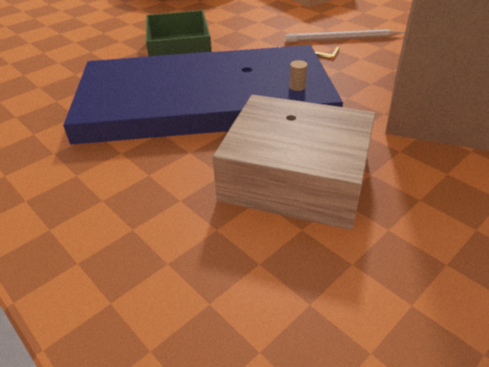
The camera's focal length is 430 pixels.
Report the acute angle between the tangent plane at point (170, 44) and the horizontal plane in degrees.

Roughly 90°.

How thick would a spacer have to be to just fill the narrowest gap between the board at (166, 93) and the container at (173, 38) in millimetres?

Roughly 13 mm.

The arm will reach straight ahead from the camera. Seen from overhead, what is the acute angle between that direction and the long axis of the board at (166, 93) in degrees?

Roughly 85°.

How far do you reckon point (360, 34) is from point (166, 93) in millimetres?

Roughly 212 mm.

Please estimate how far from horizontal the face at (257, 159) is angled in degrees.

Roughly 0°.

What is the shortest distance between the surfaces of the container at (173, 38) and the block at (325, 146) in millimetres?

Roughly 124 mm.

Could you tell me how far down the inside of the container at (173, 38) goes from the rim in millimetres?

Roughly 22 mm.

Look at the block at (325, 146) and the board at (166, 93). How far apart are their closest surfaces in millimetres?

Roughly 8 mm.

